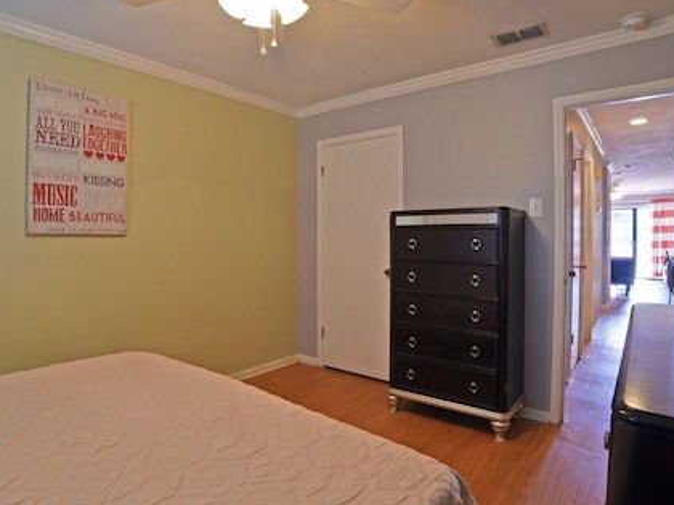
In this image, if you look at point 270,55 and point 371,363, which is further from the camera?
point 371,363

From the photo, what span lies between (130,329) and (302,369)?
1.57m

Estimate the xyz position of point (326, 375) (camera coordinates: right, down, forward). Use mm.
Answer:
(-103, 1021, 3554)

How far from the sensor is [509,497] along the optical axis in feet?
6.58

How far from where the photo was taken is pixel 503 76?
9.26ft

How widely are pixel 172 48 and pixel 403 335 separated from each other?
7.62ft

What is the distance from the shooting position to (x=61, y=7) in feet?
6.40

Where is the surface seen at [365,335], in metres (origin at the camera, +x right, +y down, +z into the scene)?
(0.21, 0.68, 3.53)

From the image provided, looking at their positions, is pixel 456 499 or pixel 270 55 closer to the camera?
pixel 456 499

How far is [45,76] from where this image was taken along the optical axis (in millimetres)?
2174

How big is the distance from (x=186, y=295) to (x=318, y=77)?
183 cm

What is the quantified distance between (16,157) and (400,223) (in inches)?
88.8

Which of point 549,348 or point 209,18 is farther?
point 549,348

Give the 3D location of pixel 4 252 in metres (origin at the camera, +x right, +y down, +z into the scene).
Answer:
(-1.73, 0.00, 2.06)

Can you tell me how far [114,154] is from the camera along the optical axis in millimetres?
2452

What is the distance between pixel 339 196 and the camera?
3.62m

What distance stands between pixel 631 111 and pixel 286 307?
334 cm

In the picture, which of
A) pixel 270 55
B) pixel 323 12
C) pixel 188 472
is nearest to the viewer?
pixel 188 472

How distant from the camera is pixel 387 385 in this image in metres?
3.40

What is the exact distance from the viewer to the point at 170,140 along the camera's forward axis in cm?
277

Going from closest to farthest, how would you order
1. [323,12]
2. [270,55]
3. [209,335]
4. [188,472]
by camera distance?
[188,472], [323,12], [270,55], [209,335]

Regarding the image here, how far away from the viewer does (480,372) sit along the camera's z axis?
2.58 meters

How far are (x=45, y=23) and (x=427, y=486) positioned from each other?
2.72 m
